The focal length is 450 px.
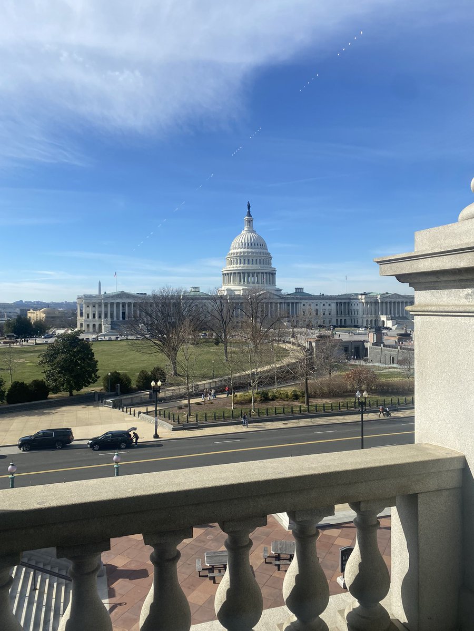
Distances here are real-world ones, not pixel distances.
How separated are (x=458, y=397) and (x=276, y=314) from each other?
61.2 metres

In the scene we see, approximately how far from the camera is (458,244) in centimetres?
283

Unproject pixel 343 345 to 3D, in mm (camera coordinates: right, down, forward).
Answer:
(14124, 4011, 59844)

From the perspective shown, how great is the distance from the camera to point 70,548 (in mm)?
2289

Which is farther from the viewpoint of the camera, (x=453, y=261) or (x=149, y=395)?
(x=149, y=395)

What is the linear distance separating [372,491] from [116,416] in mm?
34632

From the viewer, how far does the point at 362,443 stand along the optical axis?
70.7 feet

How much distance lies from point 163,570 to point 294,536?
84 cm

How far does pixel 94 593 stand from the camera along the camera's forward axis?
2391 mm

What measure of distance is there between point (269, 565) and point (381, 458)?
1008 centimetres

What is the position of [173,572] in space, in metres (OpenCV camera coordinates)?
(-0.35, 1.42, 2.49)

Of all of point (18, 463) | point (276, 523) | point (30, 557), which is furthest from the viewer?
point (18, 463)

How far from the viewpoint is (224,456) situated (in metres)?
23.1

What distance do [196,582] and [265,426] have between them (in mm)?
20754

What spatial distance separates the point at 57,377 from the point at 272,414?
65.7 feet

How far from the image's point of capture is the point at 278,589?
393 inches

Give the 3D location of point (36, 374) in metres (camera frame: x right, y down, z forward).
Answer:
(-22.52, 6.66, 50.78)

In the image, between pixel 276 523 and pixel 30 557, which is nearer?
pixel 30 557

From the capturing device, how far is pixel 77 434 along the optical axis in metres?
29.8

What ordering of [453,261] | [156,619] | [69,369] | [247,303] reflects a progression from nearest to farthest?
[156,619] → [453,261] → [69,369] → [247,303]

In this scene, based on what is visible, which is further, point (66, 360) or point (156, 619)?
point (66, 360)

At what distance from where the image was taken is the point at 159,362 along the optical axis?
62438 mm

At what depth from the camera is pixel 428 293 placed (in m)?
3.29
